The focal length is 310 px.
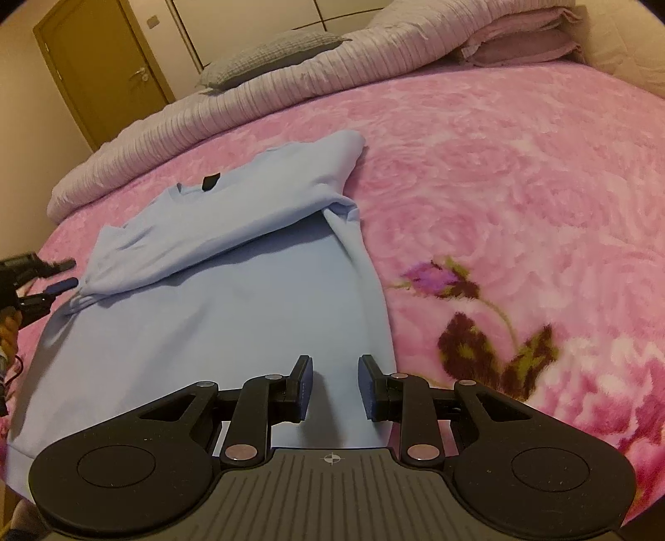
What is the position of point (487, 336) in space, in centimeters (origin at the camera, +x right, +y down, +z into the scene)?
(8.3, 2.5, 15.0)

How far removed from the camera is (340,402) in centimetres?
13.8

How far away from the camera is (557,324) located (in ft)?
0.451

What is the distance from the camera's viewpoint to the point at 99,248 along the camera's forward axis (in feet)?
1.322

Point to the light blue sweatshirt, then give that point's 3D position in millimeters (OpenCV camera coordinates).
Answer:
(216,333), at (-77, 29, 193)

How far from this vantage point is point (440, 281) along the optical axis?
18.7 cm

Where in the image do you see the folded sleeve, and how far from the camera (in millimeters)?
(216,233), 249 millimeters

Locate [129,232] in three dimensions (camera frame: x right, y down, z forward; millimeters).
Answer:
(-325, -90, 411)

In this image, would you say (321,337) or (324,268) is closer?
(321,337)

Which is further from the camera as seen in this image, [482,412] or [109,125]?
[109,125]

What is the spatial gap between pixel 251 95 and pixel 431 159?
557 millimetres

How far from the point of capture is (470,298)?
17.0cm

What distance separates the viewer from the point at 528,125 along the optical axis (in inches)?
12.39

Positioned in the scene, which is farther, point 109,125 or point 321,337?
point 109,125

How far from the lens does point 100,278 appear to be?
12.58 inches

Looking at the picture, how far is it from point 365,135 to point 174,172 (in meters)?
0.454

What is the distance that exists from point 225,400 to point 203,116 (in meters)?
0.797

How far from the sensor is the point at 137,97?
1.565 m

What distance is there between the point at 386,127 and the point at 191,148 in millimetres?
555

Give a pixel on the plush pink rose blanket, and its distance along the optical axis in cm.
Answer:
(520,187), 22.9 cm
